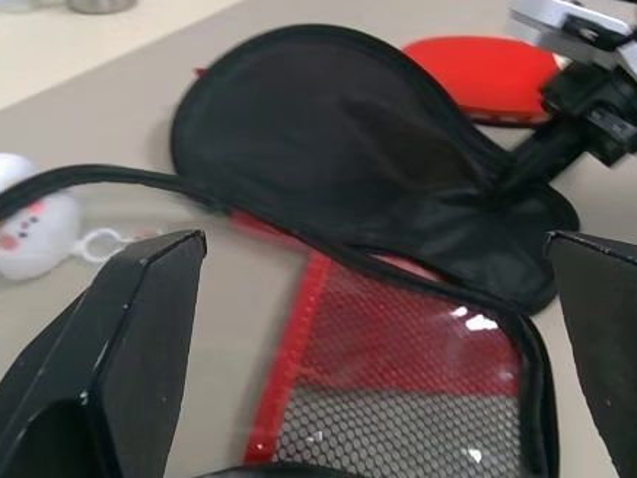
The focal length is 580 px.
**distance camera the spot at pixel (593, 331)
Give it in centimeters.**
8.9 centimeters

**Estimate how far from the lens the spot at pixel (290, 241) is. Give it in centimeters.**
33.3 centimeters

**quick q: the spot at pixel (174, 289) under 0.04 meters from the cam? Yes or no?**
No

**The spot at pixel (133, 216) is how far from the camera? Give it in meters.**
0.352 meters

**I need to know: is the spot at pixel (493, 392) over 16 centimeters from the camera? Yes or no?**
Yes

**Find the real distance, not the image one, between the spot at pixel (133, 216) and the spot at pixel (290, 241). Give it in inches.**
3.9 inches

